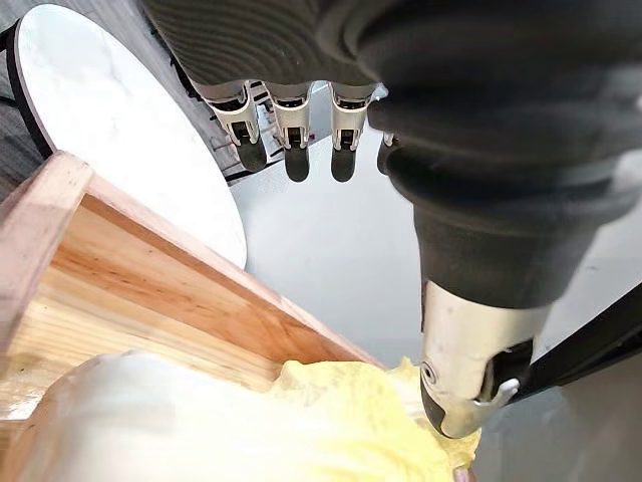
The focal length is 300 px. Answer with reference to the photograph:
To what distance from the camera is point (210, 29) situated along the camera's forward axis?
2.69 inches

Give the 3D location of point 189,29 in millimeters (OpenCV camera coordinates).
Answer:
(-32, -50, 69)

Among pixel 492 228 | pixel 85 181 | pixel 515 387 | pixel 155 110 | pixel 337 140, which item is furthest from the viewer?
pixel 155 110

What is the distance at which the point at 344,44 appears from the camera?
0.199ft

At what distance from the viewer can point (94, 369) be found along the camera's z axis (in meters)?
0.106

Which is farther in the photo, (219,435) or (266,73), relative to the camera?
(219,435)

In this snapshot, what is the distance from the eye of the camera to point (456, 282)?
72 millimetres

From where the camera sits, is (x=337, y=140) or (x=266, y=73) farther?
(x=337, y=140)

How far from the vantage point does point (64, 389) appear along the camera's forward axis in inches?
4.00

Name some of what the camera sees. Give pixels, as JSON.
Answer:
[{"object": "yellow-white leafy cabbage", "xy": [331, 421]}]

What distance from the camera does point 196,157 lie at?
74.9 centimetres

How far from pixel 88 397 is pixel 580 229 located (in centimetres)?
14.2

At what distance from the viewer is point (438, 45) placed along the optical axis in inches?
1.87

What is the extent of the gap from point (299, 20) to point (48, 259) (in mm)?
97

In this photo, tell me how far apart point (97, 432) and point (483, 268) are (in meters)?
0.120

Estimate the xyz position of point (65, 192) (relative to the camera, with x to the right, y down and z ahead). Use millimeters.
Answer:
(-95, -21, 109)

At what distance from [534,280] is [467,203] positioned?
0.95 inches

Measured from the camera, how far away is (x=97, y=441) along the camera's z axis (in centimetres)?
9.2
